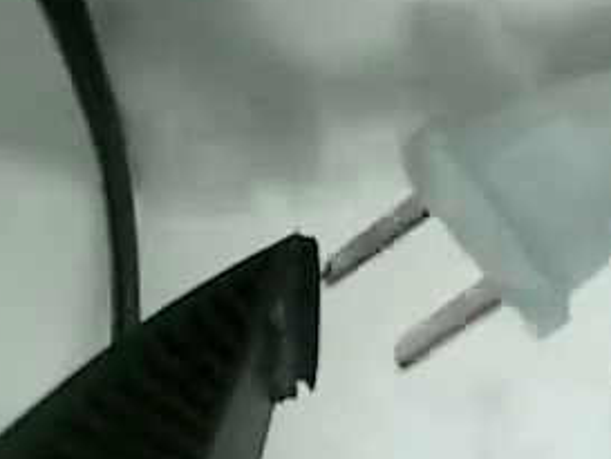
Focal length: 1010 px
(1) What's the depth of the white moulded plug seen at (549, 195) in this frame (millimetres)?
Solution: 104
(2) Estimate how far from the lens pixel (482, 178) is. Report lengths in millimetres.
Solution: 104
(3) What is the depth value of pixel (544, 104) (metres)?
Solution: 0.104
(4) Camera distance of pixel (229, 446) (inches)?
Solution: 4.1
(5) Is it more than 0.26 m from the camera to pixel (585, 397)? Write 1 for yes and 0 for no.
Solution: 0
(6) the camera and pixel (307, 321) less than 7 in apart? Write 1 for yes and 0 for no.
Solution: 1
